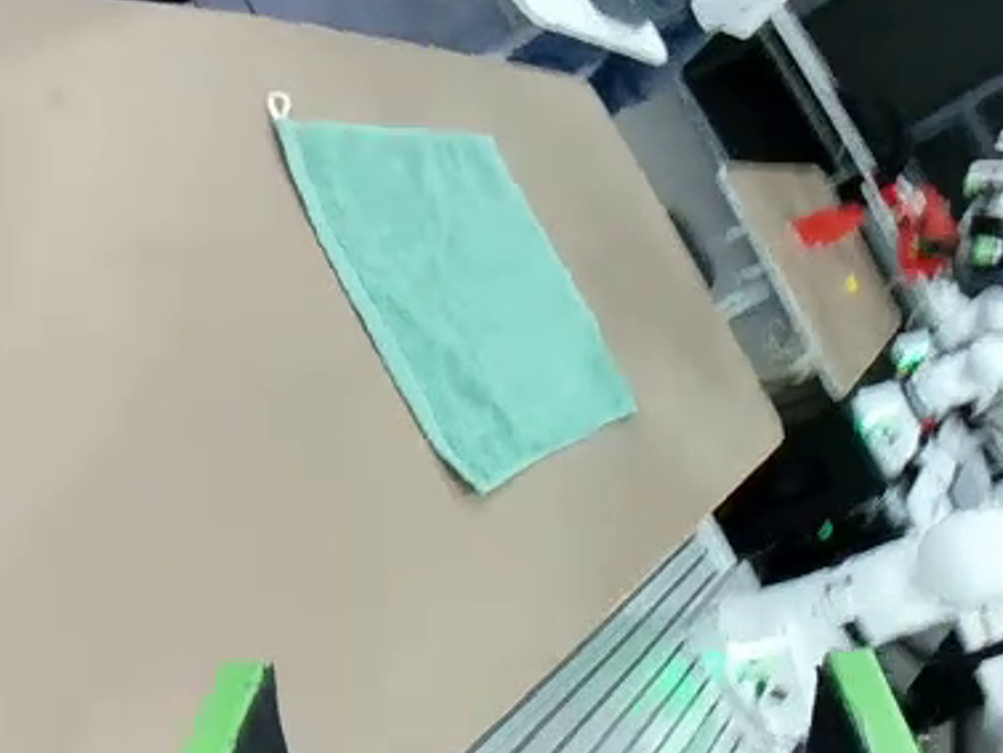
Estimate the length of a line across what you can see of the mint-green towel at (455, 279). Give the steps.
Physical size ~ 32.8 cm
Edge pixels: (372, 128), (552, 454)
Size in pixels = sqrt((552 - 372)**2 + (454 - 128)**2) = 372 px
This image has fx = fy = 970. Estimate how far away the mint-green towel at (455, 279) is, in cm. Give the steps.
Depth = focal length * physical size / size in pixels = 970 * 32.8 / 372 = 85.5 cm
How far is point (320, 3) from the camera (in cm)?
259.7
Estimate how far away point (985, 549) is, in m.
1.04
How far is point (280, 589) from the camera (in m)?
0.54
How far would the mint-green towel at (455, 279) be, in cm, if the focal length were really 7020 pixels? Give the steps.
Depth = focal length * physical size / size in pixels = 7020 * 32.8 / 372 = 619.0 cm
